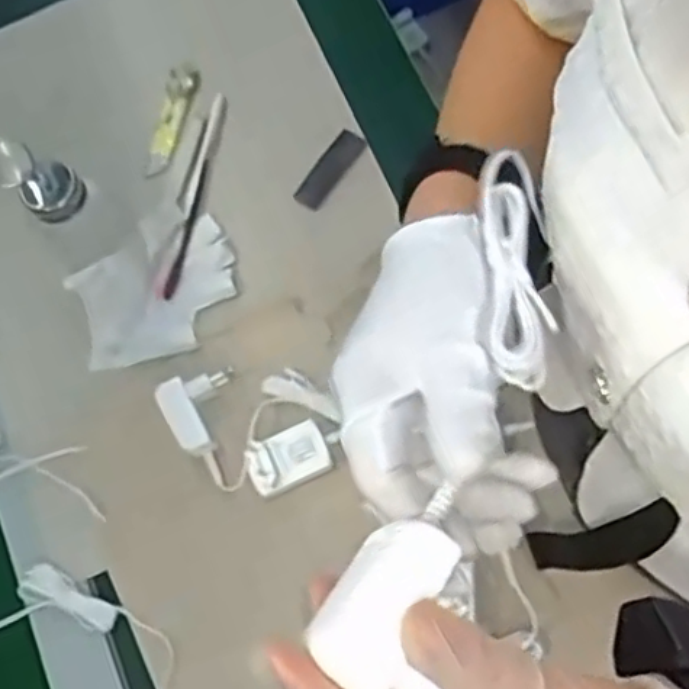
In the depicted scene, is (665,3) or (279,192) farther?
(279,192)

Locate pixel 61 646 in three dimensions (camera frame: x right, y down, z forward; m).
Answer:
(-0.205, 0.219, 0.614)

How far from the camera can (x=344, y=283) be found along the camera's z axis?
683 mm

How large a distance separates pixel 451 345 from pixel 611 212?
3.12 inches

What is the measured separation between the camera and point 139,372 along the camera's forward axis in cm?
66.1

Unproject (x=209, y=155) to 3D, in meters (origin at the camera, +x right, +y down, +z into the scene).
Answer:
(-0.114, -0.159, 0.714)

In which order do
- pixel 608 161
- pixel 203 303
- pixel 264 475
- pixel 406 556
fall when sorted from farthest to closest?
1. pixel 203 303
2. pixel 264 475
3. pixel 608 161
4. pixel 406 556

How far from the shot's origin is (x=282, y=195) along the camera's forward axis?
2.303ft

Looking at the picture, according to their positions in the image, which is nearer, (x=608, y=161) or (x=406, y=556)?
(x=406, y=556)

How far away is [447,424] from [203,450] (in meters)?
0.365

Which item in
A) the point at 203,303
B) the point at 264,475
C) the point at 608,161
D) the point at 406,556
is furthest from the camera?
the point at 203,303

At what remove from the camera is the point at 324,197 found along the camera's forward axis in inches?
27.54

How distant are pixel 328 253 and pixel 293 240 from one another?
31 millimetres

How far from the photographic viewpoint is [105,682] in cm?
61.4

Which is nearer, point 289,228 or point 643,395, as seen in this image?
point 643,395

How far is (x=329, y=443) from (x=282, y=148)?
0.851 ft

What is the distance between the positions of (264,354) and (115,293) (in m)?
0.125

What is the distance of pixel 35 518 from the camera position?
62.7 cm

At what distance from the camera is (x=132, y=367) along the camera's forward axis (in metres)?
0.662

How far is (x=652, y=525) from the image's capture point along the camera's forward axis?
17.15 inches

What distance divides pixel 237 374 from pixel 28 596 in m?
0.221

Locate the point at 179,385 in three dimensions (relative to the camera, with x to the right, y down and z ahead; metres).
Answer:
(-0.122, 0.030, 0.626)

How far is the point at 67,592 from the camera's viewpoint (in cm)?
61.8
